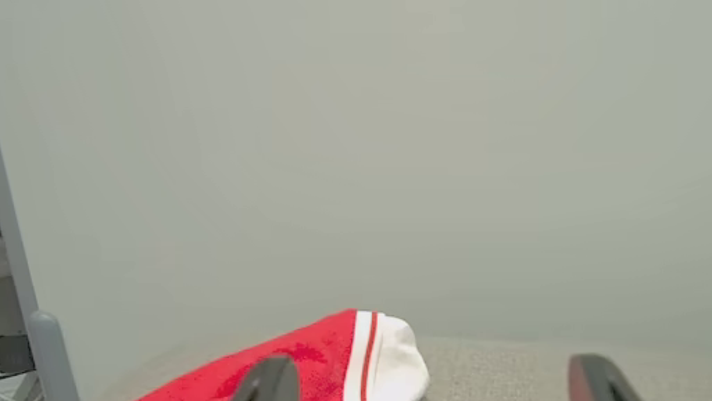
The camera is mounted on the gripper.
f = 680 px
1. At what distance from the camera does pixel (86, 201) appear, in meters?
0.869 m
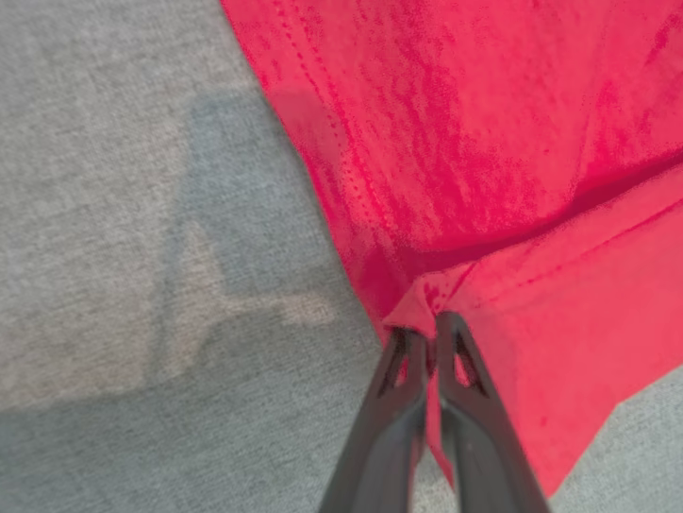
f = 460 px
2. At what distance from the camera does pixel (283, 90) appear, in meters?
0.124 m
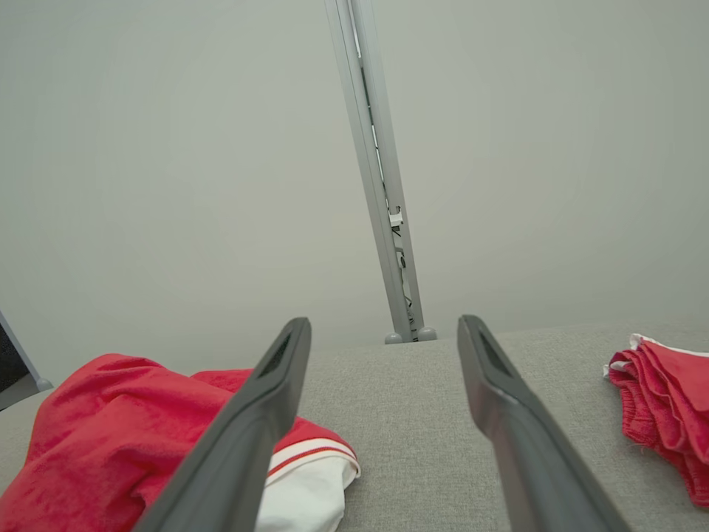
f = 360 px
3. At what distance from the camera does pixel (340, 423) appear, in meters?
0.329 m
